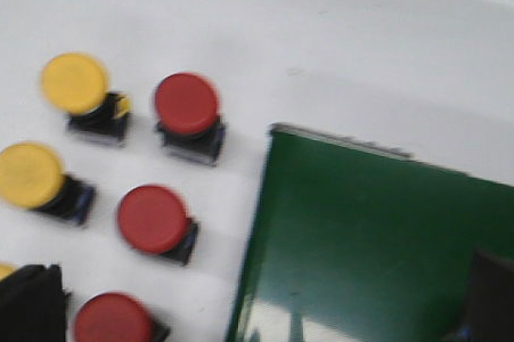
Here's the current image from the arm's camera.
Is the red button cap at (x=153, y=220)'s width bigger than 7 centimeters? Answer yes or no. No
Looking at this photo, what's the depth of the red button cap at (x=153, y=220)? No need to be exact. About 29 centimeters
